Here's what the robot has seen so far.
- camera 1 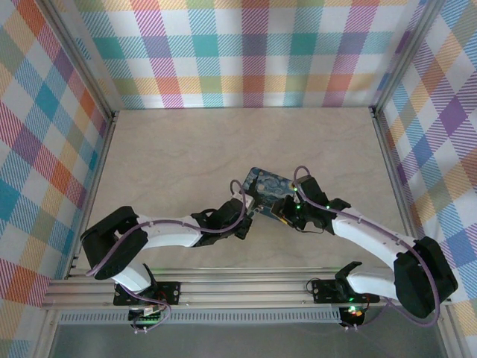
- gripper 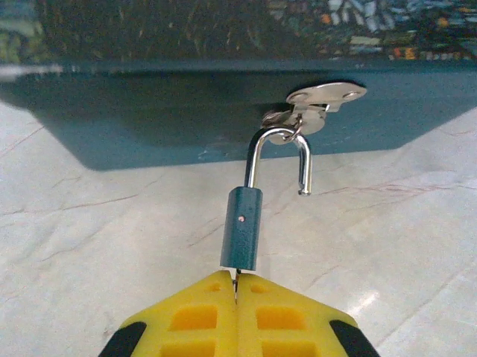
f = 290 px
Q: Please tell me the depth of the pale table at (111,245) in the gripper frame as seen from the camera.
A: 120 mm.
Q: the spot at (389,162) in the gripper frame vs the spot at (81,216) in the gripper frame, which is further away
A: The spot at (389,162) in the gripper frame.
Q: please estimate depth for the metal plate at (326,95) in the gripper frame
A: 78 mm.
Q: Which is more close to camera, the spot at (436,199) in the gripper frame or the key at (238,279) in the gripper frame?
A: The key at (238,279) in the gripper frame.
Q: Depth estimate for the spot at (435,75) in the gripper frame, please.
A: 77 mm.
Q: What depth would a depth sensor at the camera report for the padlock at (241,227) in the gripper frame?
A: 88 mm.
